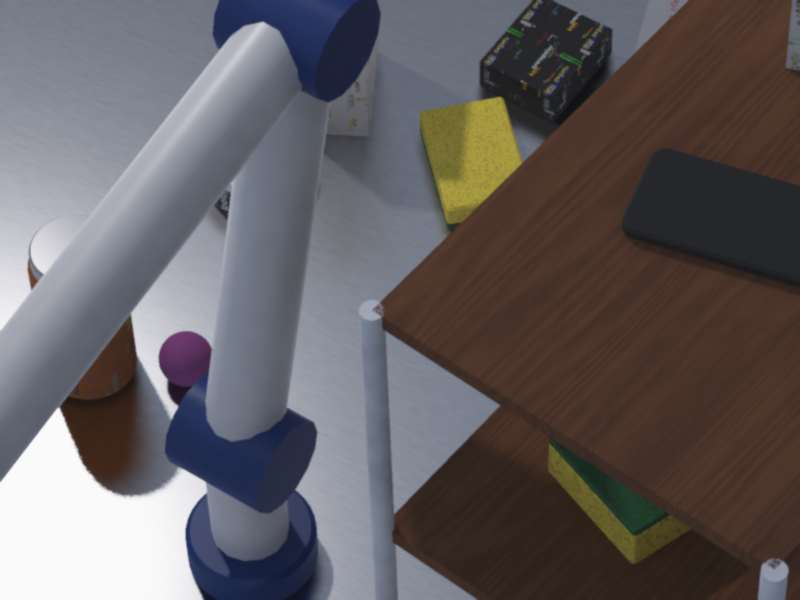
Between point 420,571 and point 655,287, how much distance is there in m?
0.523

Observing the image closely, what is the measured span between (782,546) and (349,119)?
35.55 inches

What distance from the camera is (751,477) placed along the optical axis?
2041mm

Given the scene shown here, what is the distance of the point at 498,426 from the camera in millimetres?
2358

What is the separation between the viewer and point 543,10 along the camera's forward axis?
2878mm

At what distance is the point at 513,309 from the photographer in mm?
2120

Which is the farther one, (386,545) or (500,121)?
(500,121)

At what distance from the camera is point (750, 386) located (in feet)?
6.827

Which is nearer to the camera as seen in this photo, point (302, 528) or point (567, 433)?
point (567, 433)

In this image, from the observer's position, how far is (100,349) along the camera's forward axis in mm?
2151

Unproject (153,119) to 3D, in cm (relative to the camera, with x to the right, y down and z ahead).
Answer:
(-20.3, -14.8, 285.9)

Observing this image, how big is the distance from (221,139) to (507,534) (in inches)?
13.27

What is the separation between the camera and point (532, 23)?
9.416 ft

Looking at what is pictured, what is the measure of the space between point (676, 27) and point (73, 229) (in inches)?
22.03

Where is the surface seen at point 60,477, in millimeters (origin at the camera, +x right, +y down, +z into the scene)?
(-258, 135, 2645)

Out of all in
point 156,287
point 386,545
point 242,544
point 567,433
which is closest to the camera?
point 567,433

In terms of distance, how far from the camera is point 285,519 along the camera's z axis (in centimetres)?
254.7
